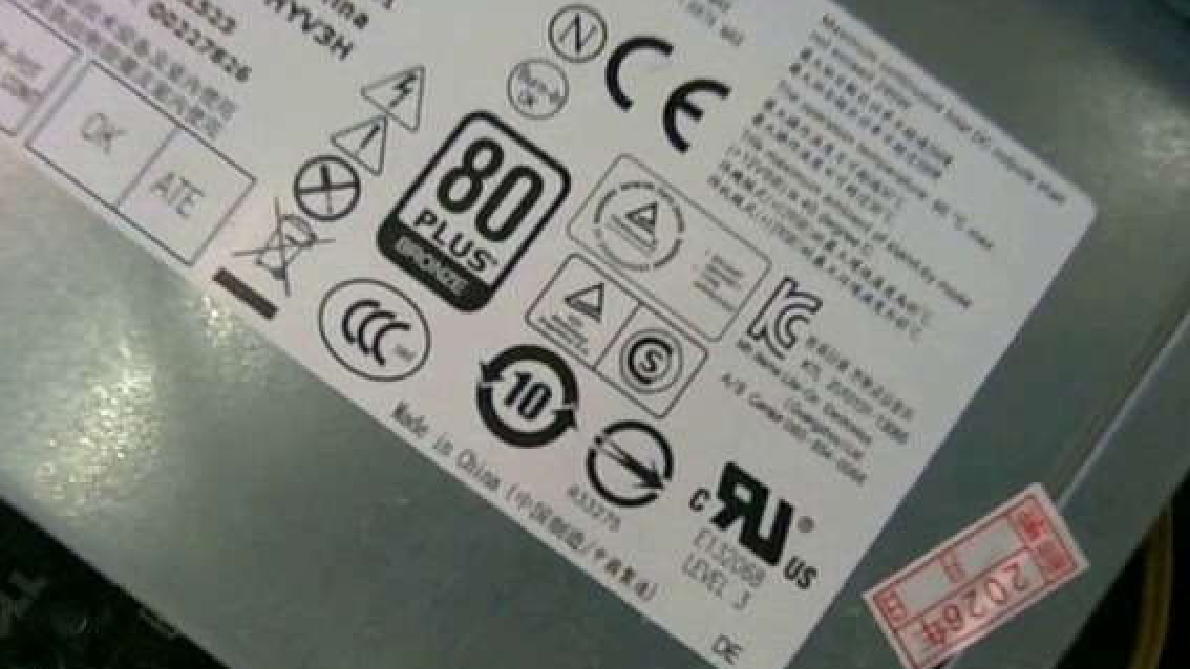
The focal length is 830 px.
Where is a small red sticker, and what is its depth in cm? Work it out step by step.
Location: (951, 596)
Endpoints: (888, 638), (1064, 524)
Size in the image = √((1064 - 888)² + (638 - 524)²) = 210 px
True size ≈ 1.5 cm
Depth = focal length · true size / size in the image = 830 · 1.5 / 210 = 5.9 cm
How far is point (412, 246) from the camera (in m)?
0.056
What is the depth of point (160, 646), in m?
0.193
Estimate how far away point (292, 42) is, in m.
0.056
